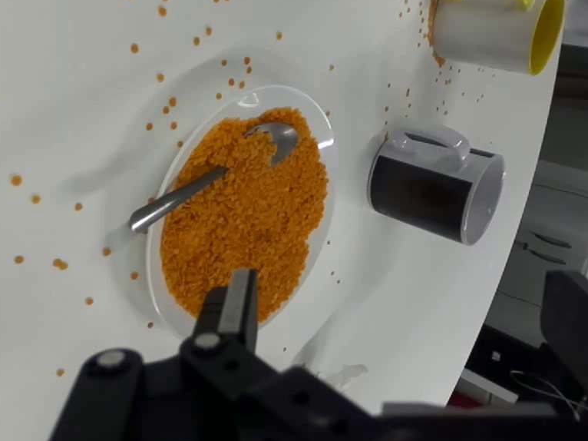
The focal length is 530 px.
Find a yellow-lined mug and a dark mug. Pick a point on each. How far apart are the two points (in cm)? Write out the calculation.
Yellow-lined mug: at (487, 31), depth ≈ 47.6 cm
Dark mug: at (425, 184), depth ≈ 46.8 cm
Gap in the image plane ≈ 15.1 cm
Depth gap = 47.6 - 46.8 = 0.8 cm
Total distance = √(gap in the image plane² + depth gap²) = √(15.1² + 0.8²) = 15.1 cm
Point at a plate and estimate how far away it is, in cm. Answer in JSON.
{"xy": [247, 102], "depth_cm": 32.7}
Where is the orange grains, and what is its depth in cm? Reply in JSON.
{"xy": [241, 230], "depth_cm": 36.1}
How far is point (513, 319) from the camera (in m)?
2.485
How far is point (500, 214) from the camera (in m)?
0.928
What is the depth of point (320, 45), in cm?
38.3
